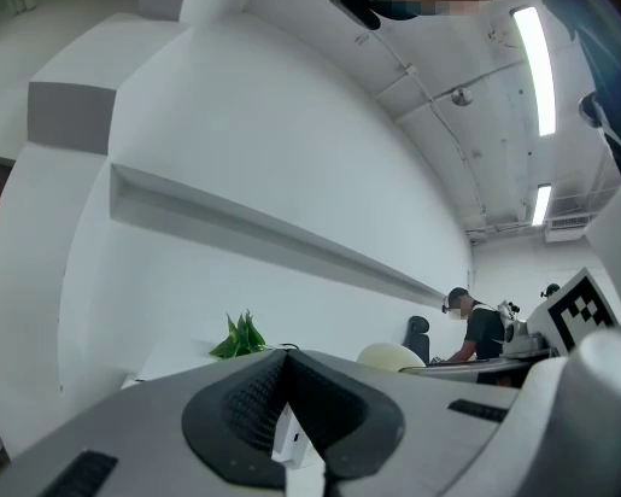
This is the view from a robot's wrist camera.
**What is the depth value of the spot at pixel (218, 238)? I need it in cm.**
68.0 cm.

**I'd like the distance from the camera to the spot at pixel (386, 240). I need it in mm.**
1135 mm.

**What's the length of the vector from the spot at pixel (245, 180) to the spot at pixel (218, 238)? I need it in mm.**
255 mm.

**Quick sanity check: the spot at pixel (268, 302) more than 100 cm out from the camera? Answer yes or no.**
No.

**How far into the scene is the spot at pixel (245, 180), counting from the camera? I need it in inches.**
24.5 in.

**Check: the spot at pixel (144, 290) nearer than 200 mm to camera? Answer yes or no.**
No.

